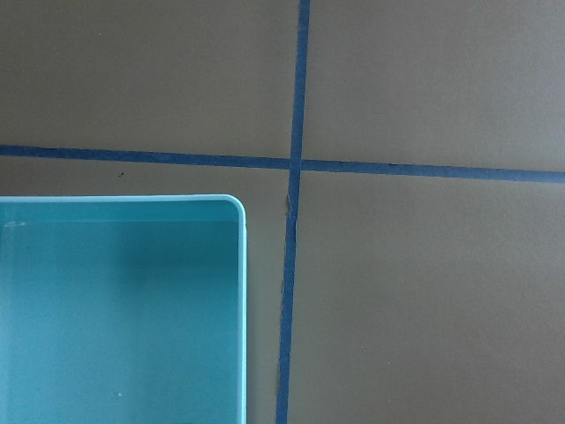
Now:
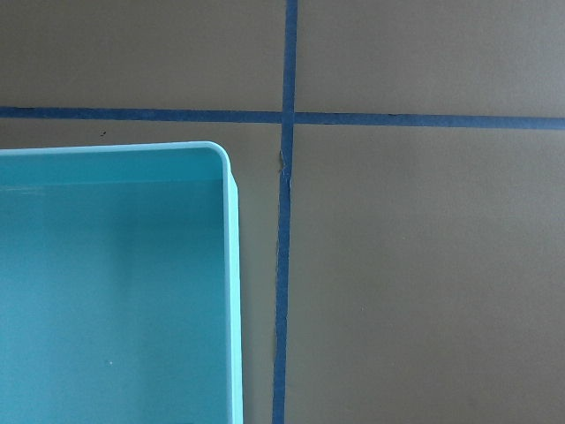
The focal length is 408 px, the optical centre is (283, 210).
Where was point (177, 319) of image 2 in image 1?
[185, 353]
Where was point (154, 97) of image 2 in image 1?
[170, 142]
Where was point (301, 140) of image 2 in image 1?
[307, 186]
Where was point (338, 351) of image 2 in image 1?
[338, 387]
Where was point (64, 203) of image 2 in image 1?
[82, 239]
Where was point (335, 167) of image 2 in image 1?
[338, 212]
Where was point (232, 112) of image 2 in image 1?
[243, 158]
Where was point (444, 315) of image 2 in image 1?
[439, 355]
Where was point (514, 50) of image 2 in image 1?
[505, 108]
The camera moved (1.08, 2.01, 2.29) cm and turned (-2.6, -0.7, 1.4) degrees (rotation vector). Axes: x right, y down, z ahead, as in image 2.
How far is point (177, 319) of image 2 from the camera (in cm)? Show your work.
Same point in image 1: (185, 353)
Lens distortion: small
Without the rotation = (185, 353) rotated by (2.6, 0.7, -1.4) degrees = (195, 334)
Disparity in x = 195 - 177 = 18 px
Pixels from centre = 195 - 283 = -88 px
Depth = (focal length * move right - pixels from centre * move ahead) / disparity = (408 * 1.08 - (-88) * 2.29) / 18 = (440.64 - (-201.52)) / 18 = 642.16 / 18 = 35.7 cm
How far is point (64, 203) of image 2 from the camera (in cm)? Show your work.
Same point in image 1: (82, 239)
Lens distortion: small
Without the rotation = (82, 239) rotated by (2.6, 0.7, -1.4) degrees = (89, 225)
Disparity in x = 89 - 64 = 25 px
Pixels from centre = 89 - 283 = -194 px
Depth = (focal length * move right - pixels from centre * move ahead) / disparity = (408 * 1.08 - (-194) * 2.29) / 25 = (440.64 - (-444.26)) / 25 = 884.9 / 25 = 35.4 cm
